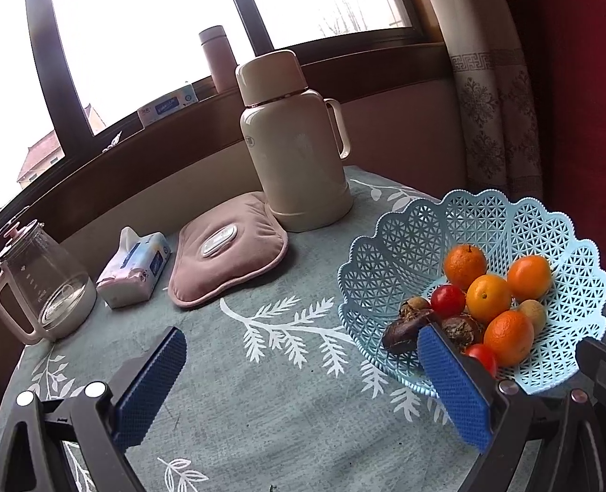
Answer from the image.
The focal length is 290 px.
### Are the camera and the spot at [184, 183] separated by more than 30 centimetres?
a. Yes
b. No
a.

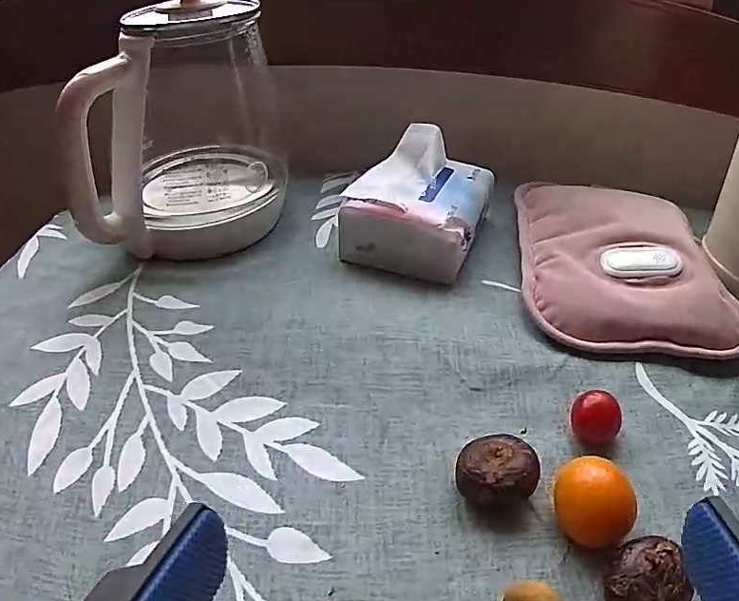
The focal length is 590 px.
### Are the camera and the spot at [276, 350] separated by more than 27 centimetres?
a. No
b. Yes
b.

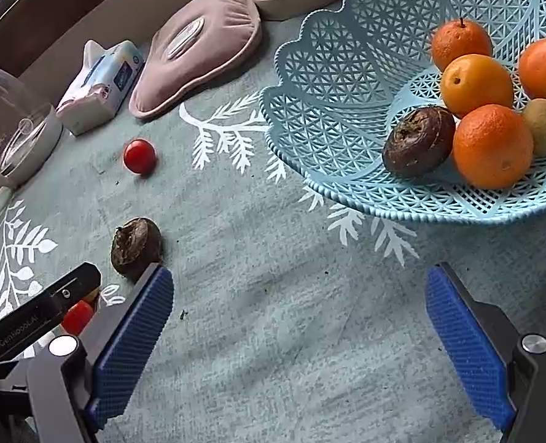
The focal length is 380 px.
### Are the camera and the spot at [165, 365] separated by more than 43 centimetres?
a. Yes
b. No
b.

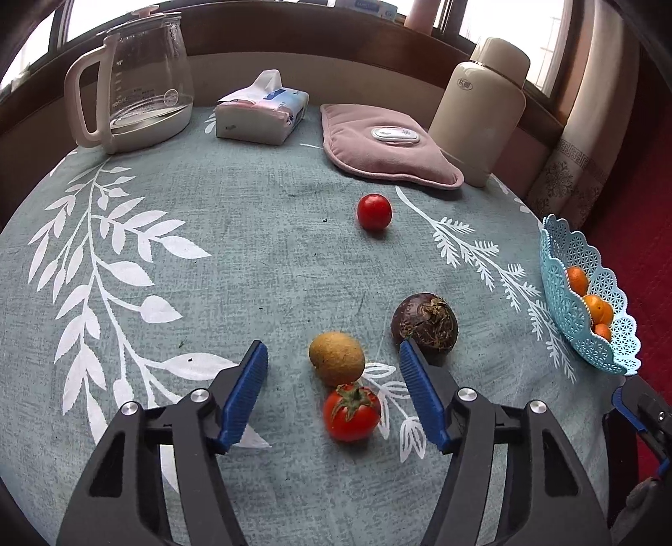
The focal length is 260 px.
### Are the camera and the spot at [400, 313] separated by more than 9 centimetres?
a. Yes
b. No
a.

